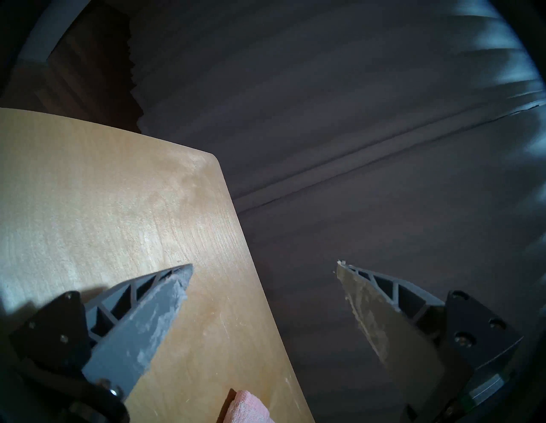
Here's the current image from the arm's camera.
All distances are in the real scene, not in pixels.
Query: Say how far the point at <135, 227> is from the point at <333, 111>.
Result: about 34.8 inches
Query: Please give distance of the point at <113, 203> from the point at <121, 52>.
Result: about 65.5 inches
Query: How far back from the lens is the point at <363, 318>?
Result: about 3.4 inches
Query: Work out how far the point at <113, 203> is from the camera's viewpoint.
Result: about 7.7 inches
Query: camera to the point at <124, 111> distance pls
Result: about 43.4 inches
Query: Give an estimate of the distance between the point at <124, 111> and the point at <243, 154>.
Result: about 32.0 inches
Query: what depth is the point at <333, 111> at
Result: about 33.6 inches
